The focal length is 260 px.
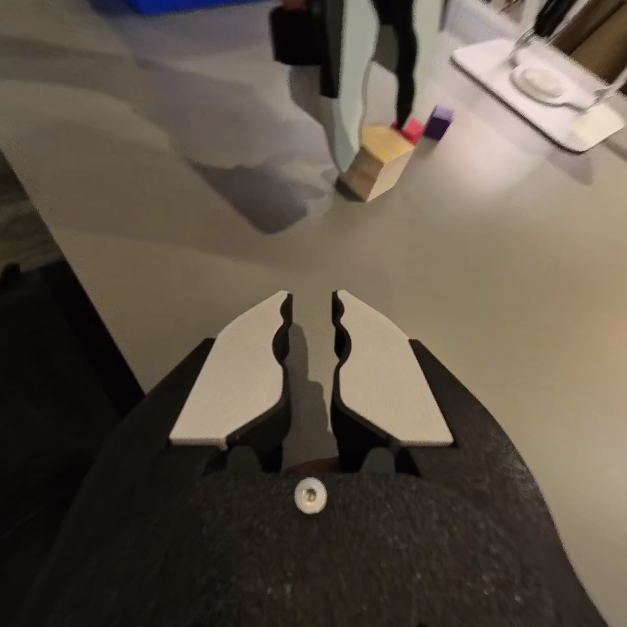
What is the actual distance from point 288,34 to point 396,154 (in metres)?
0.101

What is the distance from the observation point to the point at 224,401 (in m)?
0.071

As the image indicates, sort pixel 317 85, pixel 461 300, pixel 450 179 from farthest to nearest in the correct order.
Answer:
1. pixel 450 179
2. pixel 461 300
3. pixel 317 85

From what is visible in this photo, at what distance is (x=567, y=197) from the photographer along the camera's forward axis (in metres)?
0.285

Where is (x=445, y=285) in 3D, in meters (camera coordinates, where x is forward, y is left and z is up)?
(0.210, -0.105, 0.022)

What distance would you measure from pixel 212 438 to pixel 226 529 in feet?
0.070

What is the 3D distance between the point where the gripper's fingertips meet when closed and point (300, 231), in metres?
0.085

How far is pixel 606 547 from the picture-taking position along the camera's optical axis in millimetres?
152

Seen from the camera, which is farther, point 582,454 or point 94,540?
point 582,454

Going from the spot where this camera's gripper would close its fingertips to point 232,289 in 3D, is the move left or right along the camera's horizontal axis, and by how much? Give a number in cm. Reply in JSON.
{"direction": "left", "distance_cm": 5.5}

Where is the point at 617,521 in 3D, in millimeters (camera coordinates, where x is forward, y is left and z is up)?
(159, -183, -125)

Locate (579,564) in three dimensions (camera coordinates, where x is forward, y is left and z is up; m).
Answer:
(0.146, -0.147, -0.139)

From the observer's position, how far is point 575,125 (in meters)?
0.345

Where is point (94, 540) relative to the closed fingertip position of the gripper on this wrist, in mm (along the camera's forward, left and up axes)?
(-97, 38, -50)

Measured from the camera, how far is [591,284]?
23.7cm

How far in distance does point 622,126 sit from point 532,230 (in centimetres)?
31.8

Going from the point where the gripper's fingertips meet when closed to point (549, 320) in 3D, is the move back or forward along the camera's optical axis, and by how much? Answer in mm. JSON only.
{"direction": "forward", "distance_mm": 70}

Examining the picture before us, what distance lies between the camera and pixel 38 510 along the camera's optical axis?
0.208 meters

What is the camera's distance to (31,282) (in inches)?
11.18

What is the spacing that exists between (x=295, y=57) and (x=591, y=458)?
0.317 m

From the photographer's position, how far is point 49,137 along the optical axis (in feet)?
0.662

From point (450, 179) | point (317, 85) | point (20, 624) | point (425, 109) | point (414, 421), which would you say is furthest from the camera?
point (425, 109)

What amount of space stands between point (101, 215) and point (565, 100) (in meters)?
0.567

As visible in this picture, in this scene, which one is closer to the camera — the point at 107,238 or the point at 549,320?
the point at 107,238

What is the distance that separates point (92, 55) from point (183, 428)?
37.0 cm

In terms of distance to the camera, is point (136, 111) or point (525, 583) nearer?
point (525, 583)

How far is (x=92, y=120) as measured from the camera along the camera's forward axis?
0.216 m
